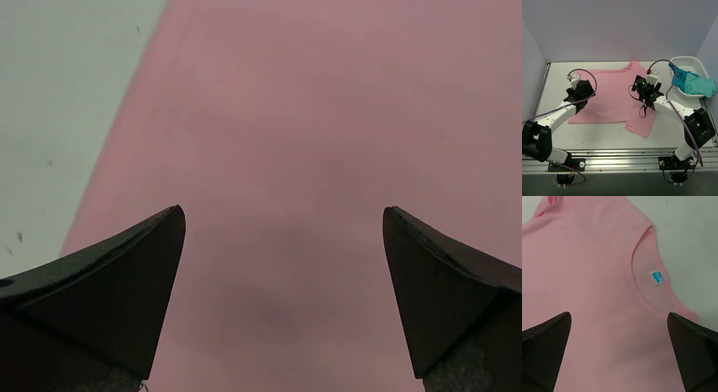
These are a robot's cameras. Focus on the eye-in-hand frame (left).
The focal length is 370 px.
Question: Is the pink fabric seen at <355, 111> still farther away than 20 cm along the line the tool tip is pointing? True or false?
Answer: False

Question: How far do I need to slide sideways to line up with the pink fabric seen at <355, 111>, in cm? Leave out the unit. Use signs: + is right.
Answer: +4.7

